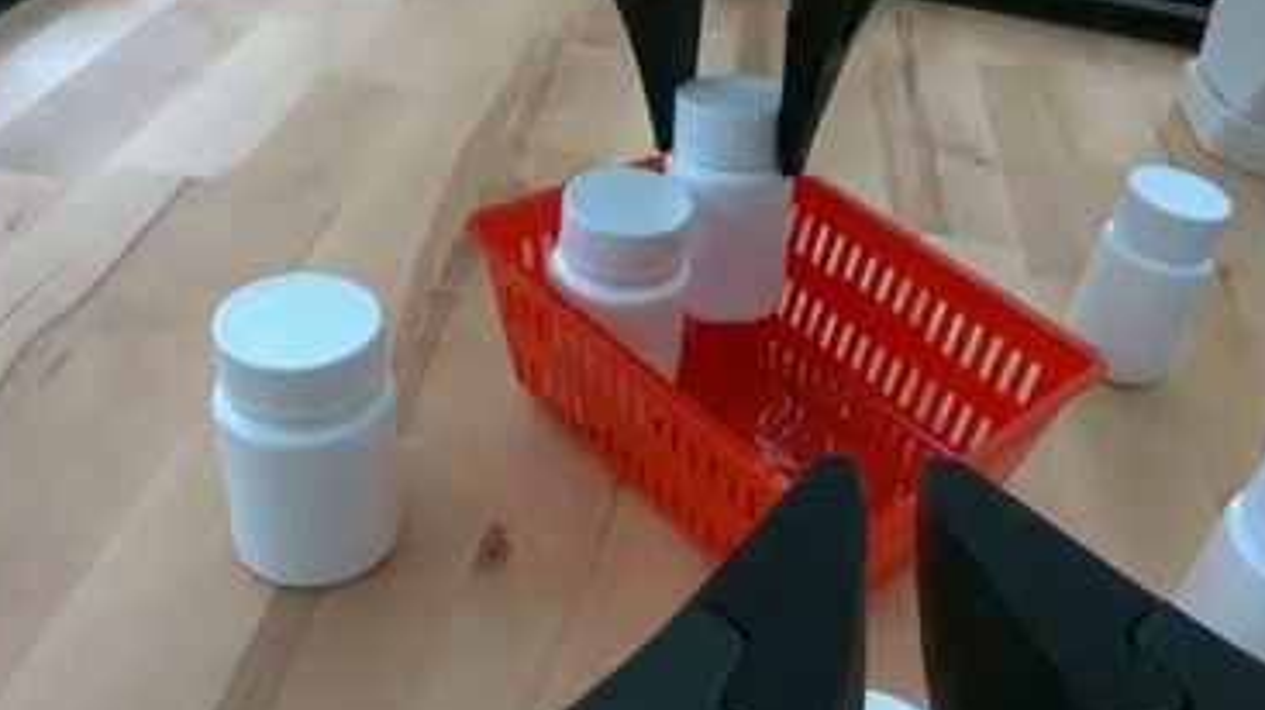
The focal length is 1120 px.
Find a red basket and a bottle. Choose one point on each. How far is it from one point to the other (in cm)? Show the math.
Red basket: at (901, 367), depth ≈ 35.3 cm
Bottle: at (305, 380), depth ≈ 23.7 cm
Gap in the image plane ≈ 13.8 cm
Depth gap = 35.3 − 23.7 = 11.6 cm
Straight-line distance = √(gap in the image plane² + depth gap²) = √(13.8² + 11.6²) = 18.0 cm
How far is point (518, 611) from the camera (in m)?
0.279
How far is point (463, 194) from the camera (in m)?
0.426
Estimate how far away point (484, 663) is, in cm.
26.6
